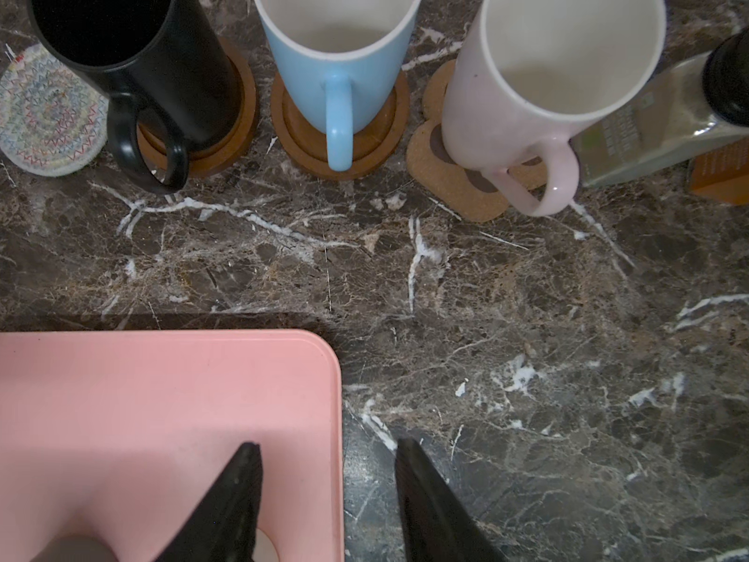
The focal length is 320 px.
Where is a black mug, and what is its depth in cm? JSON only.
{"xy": [190, 102], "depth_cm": 20.1}
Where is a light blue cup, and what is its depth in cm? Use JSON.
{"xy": [334, 86], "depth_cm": 15.3}
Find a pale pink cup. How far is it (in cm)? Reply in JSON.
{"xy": [596, 51], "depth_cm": 16.5}
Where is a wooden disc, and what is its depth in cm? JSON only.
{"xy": [303, 141], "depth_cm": 24.7}
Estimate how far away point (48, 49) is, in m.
0.16
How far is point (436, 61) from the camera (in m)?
0.25
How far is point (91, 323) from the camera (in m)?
0.26
